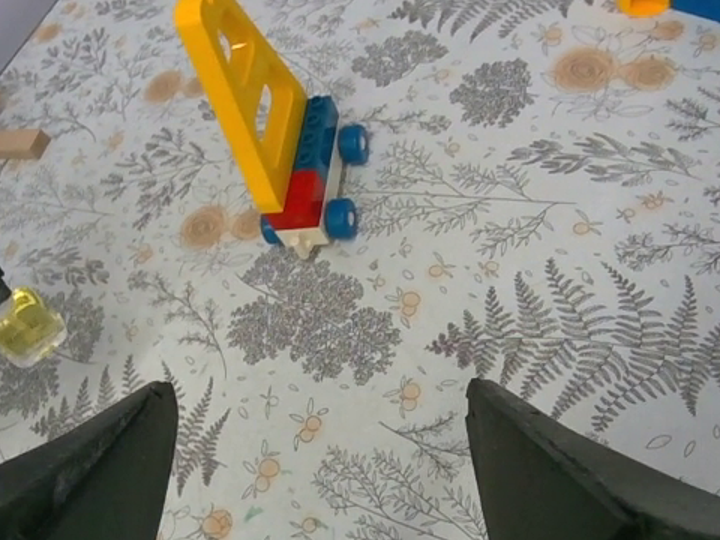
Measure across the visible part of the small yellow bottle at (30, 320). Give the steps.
True size: about 3.4 cm
Edges: (2, 350), (47, 304)
Apparent size = sqrt((47 - 2)^2 + (350 - 304)^2) = 64 px
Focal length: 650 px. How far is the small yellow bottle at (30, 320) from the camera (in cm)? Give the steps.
Distance = focal length * true size / apparent size = 650 * 3.4 / 64 = 34.5 cm
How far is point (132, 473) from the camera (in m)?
0.117
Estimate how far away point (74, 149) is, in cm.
59.4
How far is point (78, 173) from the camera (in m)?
0.575
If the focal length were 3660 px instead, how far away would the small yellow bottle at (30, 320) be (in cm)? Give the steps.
Distance = focal length * true size / apparent size = 3660 * 3.4 / 64 = 194.4 cm
